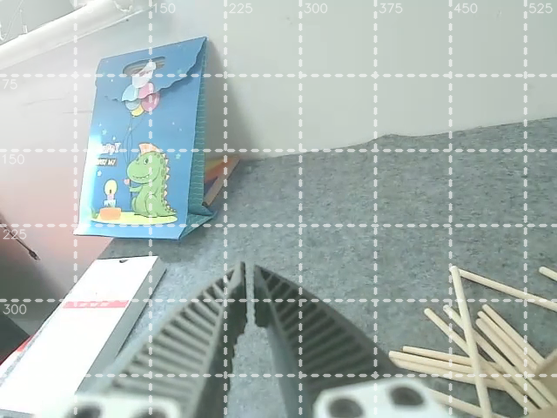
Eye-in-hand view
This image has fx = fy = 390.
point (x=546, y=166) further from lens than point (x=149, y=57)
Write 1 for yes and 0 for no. 0
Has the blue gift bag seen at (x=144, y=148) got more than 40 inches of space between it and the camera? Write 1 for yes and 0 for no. 0
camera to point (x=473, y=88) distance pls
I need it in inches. about 17.8 inches
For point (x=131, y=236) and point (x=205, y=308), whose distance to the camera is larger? point (x=131, y=236)
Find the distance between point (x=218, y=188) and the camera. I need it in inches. about 22.2 inches
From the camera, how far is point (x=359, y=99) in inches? about 19.6 inches
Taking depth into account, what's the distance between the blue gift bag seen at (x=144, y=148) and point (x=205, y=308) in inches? about 18.0 inches
